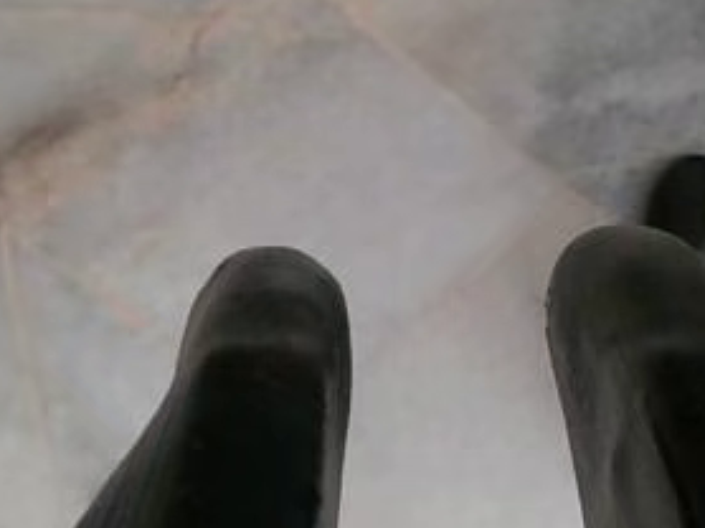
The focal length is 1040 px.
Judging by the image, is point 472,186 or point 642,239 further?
point 472,186

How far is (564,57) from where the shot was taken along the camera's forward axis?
610mm

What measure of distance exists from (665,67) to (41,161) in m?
0.39

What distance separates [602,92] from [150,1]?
0.28m

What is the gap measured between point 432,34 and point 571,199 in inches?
5.12

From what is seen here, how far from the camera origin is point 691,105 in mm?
604

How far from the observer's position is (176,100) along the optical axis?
641mm

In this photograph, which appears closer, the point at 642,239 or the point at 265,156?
the point at 642,239

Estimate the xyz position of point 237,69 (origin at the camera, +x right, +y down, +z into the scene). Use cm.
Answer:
(-7.1, -11.9, 63.5)

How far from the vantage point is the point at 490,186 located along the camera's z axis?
624 millimetres

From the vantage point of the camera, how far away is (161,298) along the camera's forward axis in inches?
25.92

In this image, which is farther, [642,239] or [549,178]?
[549,178]

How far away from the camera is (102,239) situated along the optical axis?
65.9 centimetres

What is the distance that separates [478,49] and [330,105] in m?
0.10

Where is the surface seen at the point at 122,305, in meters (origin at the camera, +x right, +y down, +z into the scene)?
(-0.146, 0.026, 0.663)

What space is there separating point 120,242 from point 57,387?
105 mm

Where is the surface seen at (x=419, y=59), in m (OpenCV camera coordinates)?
(0.041, -0.123, 0.621)

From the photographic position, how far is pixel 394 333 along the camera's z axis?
2.107 ft

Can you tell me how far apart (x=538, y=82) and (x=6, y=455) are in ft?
1.37

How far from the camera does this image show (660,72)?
60.4 cm

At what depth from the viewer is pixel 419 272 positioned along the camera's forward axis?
0.64 meters
